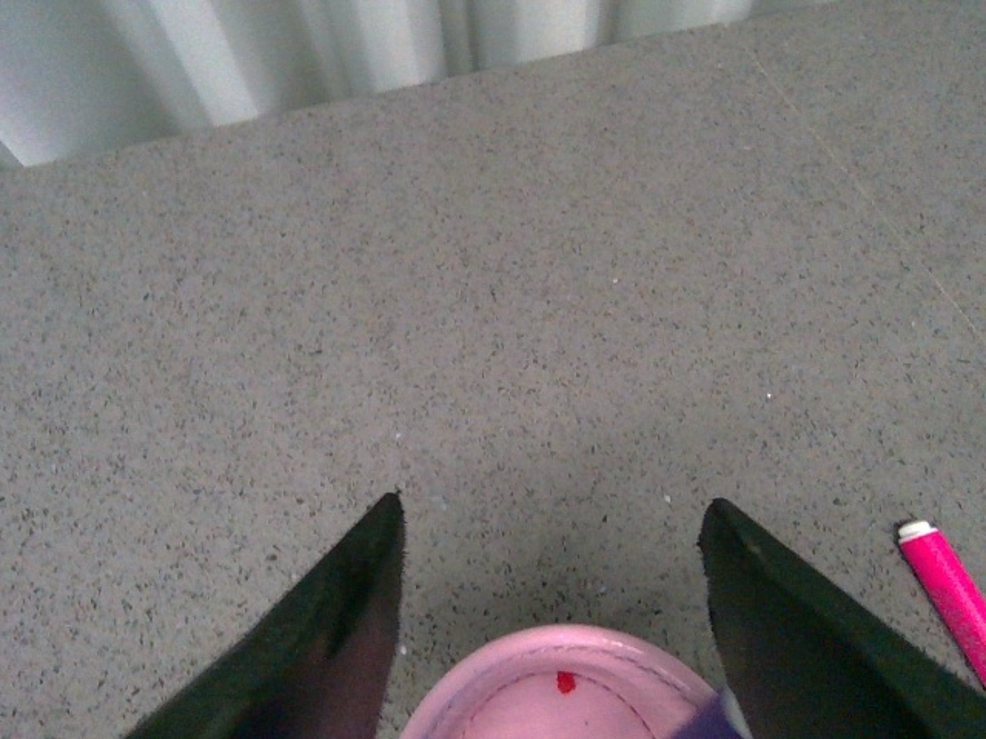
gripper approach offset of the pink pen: 91 millimetres
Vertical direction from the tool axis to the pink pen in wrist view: down
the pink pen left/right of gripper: right
